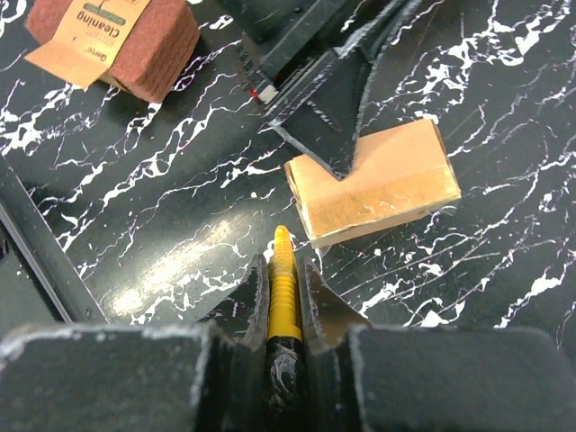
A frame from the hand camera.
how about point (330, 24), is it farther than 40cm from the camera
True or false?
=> false
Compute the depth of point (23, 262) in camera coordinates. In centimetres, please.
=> 37.3cm
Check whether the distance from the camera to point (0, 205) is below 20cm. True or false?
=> false
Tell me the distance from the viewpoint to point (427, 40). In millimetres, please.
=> 374mm
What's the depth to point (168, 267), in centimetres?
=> 35.9cm
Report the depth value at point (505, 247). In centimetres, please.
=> 33.4cm
